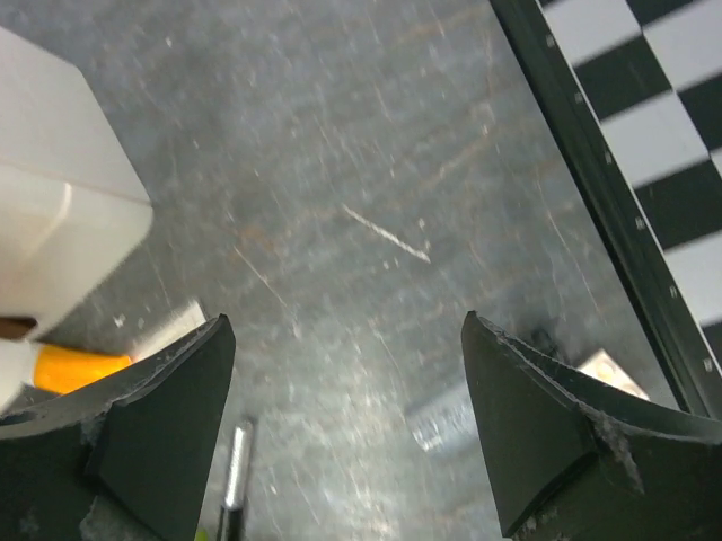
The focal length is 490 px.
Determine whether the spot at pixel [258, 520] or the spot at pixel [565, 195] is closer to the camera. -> the spot at pixel [565, 195]
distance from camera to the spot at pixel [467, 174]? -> about 30.3 centimeters
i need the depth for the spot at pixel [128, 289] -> about 38.8 centimeters
